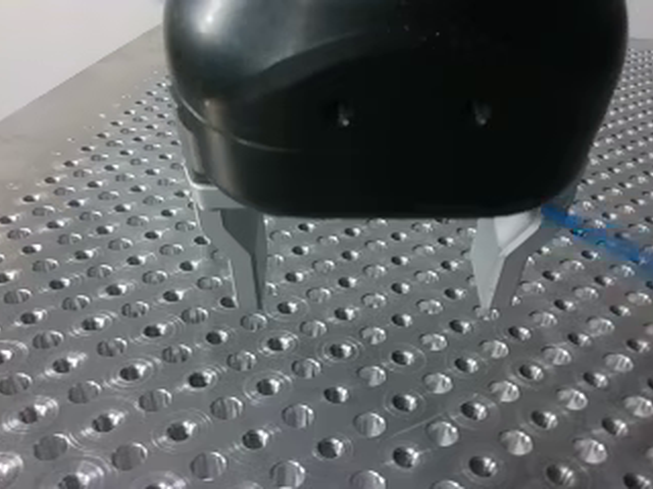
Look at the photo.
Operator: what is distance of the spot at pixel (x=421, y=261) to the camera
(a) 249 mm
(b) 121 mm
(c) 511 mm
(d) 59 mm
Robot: a
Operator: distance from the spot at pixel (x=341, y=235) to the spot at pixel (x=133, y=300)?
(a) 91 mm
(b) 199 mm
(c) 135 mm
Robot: a
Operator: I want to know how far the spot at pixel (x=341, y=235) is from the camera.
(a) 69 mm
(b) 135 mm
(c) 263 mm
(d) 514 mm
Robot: c
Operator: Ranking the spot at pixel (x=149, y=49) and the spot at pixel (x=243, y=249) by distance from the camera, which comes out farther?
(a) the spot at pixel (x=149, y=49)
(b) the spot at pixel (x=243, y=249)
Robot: a
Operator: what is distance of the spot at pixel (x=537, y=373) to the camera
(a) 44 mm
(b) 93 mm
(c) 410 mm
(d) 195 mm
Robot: d
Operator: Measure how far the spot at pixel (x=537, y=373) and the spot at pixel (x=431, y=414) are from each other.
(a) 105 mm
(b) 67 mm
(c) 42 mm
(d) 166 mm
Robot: c
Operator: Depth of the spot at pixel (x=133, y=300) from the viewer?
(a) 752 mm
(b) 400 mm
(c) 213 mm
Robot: c
